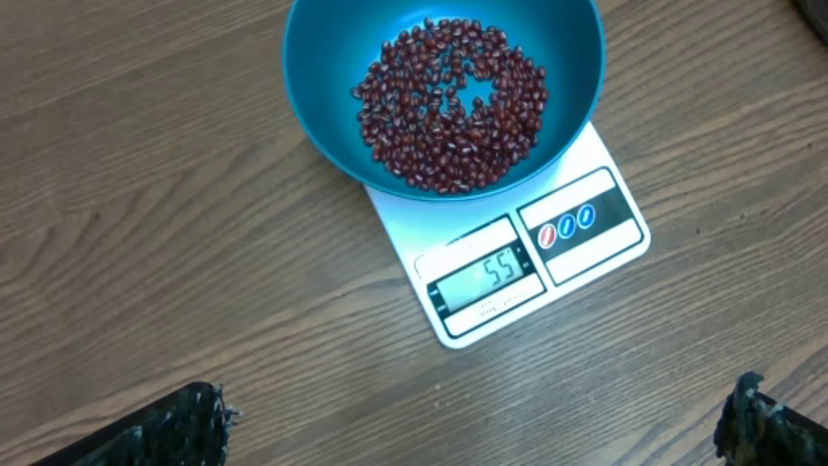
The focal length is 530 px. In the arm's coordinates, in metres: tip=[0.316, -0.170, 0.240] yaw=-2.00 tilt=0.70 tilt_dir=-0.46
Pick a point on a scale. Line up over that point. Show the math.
Scale: pixel (495, 286)
Where the gripper would land: (467, 375)
Error right in the picture ~ 0.016 m
Error up in the picture ~ 0.056 m
Picture right, in the arm's axes = (cos(yaw), sin(yaw)) = (cos(-2.00), sin(-2.00)) = (-0.416, -0.909)
Picture up, in the arm's axes = (-sin(yaw), cos(yaw)) = (0.909, -0.416)
Move = error right * picture right + error up * picture up = 0.016 * (-0.416, -0.909) + 0.056 * (0.909, -0.416) = (0.044, -0.038) m
Target = tip + move = (0.316, -0.170) + (0.044, -0.038) = (0.360, -0.208) m
Length of the move = sqrt(0.044**2 + (-0.038)**2) = 0.058 m
Already lined up (within 0.02 m)? 0.058 >= 0.02, so no
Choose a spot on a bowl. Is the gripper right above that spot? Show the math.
Bowl: pixel (326, 34)
Where the gripper would land: (467, 375)
Error right in the picture ~ -0.086 m
Error up in the picture ~ 0.190 m
Picture right, in the arm's axes = (cos(yaw), sin(yaw)) = (cos(-2.00), sin(-2.00)) = (-0.416, -0.909)
Picture up, in the arm's axes = (-sin(yaw), cos(yaw)) = (0.909, -0.416)
Move = error right * picture right + error up * picture up = -0.086 * (-0.416, -0.909) + 0.190 * (0.909, -0.416) = (0.208, -0.001) m
Target = tip + move = (0.316, -0.170) + (0.208, -0.001) = (0.524, -0.171) m
Length of the move = sqrt(0.208**2 + (-0.001)**2) = 0.208 m
Lined up (within 0.02 m)? 0.208 >= 0.02, so no
